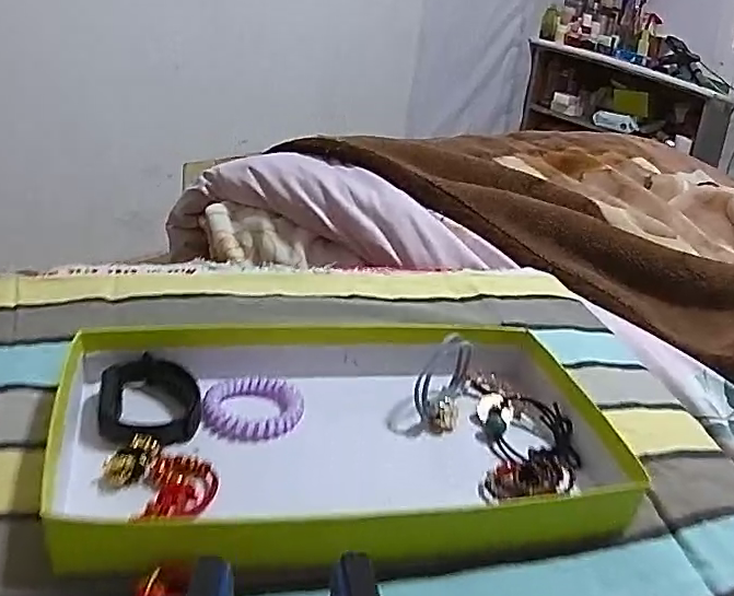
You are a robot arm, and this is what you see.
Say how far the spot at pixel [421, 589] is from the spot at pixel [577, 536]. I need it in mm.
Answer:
88 millimeters
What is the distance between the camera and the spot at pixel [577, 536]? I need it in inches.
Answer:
11.9 inches
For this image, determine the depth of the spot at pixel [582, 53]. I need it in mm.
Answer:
2327 millimeters
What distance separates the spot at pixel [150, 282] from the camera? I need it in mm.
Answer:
478 millimeters
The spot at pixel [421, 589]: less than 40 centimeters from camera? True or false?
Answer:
true
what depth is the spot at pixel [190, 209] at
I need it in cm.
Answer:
82.6 centimeters
